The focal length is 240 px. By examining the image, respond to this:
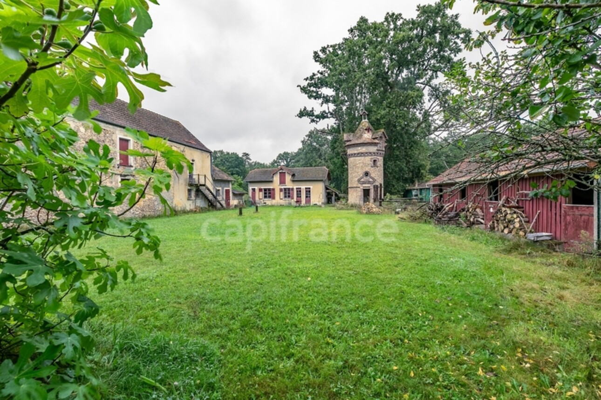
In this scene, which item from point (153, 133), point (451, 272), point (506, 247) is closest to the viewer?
point (451, 272)

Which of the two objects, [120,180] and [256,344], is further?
[256,344]

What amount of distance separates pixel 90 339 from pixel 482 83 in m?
4.33

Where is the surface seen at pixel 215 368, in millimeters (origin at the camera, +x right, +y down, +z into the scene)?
(-834, 1641, 2387)

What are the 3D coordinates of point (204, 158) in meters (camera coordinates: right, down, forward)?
(-7.90, -3.42, 20.19)

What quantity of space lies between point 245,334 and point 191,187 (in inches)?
678

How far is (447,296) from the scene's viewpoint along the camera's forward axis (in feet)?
13.1

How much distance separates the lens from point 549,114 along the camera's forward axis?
1.50 m

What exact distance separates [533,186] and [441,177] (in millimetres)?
11765

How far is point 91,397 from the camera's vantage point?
43.8 inches

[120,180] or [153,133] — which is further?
[153,133]

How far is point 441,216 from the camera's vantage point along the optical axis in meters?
11.8

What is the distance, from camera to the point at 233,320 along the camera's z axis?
3.25 m

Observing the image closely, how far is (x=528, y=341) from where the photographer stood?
2795mm

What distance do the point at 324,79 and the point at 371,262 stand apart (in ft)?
85.4

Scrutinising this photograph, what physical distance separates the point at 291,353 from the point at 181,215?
15.2 m

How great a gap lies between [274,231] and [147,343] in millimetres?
7238

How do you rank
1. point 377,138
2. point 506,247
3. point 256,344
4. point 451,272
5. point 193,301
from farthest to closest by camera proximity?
1. point 377,138
2. point 506,247
3. point 451,272
4. point 193,301
5. point 256,344

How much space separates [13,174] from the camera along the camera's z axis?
3.51 feet

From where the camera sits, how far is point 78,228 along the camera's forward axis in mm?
1108

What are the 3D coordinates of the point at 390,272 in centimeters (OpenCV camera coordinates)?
(187, 151, 511)

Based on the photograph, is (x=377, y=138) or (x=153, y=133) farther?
(x=377, y=138)

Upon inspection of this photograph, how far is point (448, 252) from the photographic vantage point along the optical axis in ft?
21.8
